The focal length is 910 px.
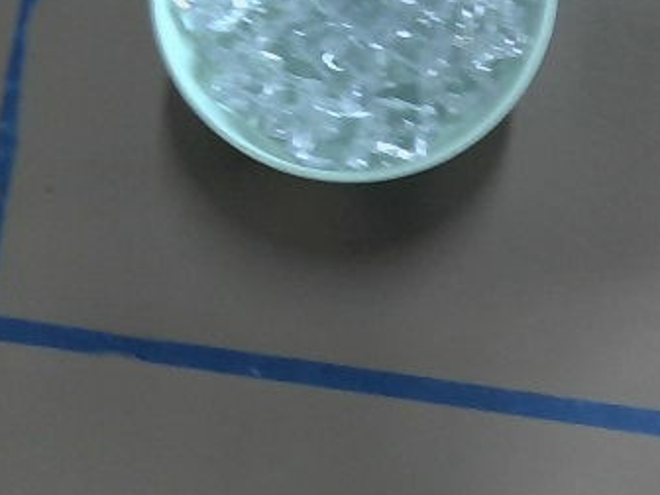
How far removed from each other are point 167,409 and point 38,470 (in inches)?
2.20

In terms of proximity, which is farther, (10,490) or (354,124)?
(10,490)

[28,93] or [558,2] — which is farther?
[28,93]

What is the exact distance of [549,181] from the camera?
0.350m

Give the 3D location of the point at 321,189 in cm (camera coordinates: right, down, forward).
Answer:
(-0.3, -2.3, 36.1)

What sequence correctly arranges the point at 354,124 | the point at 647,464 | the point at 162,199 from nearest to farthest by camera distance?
1. the point at 354,124
2. the point at 647,464
3. the point at 162,199

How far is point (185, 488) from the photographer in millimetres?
363

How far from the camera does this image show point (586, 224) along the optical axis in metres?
0.348

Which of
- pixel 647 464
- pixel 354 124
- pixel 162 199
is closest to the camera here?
pixel 354 124

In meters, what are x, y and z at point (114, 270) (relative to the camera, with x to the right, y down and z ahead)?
(-0.084, 0.009, 0.370)

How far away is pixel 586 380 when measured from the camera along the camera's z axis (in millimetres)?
346

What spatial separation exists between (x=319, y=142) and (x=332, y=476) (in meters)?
0.131

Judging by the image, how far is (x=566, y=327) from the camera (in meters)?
0.348

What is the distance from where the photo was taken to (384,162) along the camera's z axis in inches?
12.43

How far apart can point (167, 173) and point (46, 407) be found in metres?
0.103

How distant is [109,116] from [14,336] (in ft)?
0.309

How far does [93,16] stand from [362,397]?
185 millimetres

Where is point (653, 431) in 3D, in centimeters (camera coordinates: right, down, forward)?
(12.6, 7.2, 34.2)

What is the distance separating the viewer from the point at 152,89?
1.219 feet

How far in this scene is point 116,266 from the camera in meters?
0.370

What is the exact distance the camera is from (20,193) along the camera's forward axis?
0.376m

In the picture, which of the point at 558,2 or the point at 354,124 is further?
the point at 558,2

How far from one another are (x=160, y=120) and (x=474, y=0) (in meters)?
0.134
